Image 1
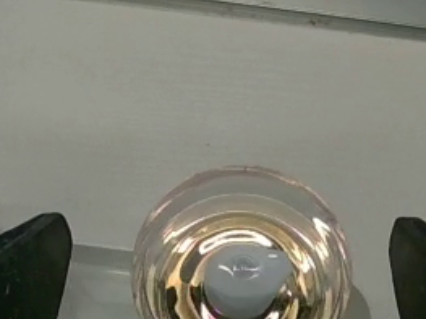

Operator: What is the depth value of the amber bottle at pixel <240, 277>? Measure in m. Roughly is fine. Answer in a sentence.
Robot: From the lens, the amber bottle at pixel <240, 277> is about 0.13 metres away.
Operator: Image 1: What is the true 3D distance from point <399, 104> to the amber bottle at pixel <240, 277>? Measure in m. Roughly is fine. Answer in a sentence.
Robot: The real-world distance between point <399, 104> and the amber bottle at pixel <240, 277> is approximately 0.21 metres.
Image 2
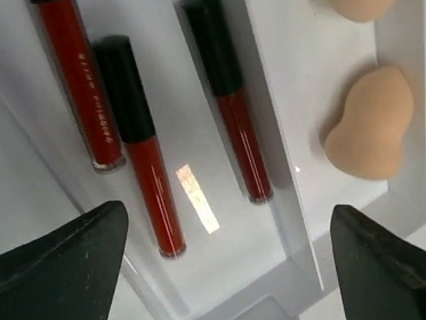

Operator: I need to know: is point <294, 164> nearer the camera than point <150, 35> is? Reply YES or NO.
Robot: NO
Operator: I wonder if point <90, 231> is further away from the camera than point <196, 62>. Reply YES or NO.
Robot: NO
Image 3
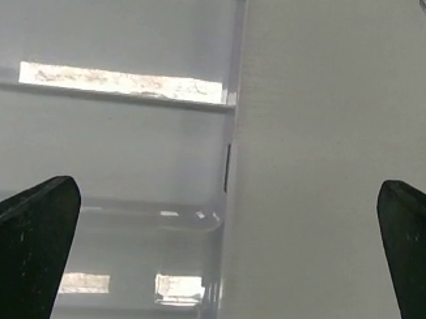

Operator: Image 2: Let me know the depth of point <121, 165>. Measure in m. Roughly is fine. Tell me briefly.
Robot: Along the camera's viewing axis, point <121, 165> is 0.18 metres out.
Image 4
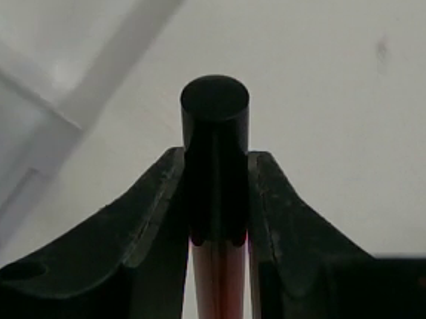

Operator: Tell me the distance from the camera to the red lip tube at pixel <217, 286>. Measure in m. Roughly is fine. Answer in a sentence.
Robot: Looking through the camera, the red lip tube at pixel <217, 286> is about 0.15 metres away.
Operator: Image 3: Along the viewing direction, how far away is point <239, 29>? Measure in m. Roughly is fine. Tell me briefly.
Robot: Point <239, 29> has a depth from the camera of 0.35 metres.
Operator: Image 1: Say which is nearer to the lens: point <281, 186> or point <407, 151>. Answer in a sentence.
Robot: Between point <281, 186> and point <407, 151>, the lens is nearest to point <281, 186>.
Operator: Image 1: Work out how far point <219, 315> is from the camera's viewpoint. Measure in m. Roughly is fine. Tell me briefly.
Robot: The photo places point <219, 315> at a depth of 0.14 metres.
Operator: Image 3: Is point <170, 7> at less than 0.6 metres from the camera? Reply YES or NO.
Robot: YES
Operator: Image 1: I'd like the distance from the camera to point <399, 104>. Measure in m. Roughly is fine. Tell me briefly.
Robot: Point <399, 104> appears at a camera distance of 0.31 metres.
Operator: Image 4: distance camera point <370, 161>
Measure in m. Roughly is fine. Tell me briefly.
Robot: By my estimate, point <370, 161> is 0.41 metres from the camera.
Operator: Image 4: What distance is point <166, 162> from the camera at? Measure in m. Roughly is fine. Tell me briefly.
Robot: By my estimate, point <166, 162> is 0.13 metres from the camera.
